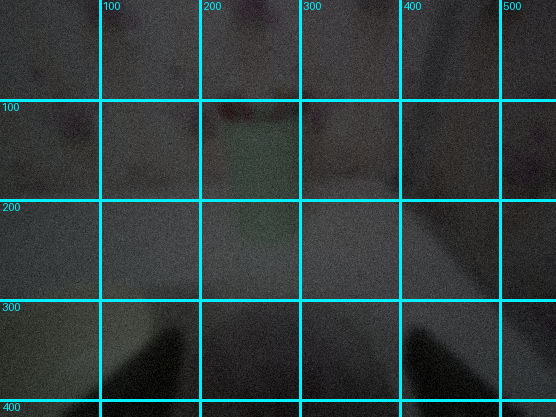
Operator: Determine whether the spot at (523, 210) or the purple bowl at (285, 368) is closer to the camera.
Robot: That would be the purple bowl at (285, 368).
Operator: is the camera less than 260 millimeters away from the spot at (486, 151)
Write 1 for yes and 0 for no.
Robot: 0
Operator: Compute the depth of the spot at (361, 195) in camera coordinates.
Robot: 431 millimeters, roughly.
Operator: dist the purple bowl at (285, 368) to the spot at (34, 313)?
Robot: roughly 167 millimeters
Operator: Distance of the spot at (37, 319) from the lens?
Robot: It's 159 millimeters away.
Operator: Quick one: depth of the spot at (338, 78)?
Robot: Somewhere near 432 millimeters.
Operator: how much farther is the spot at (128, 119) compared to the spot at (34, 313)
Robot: It's 296 millimeters farther away.
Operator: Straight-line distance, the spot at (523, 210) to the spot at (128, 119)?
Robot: It comes to 645 millimeters.
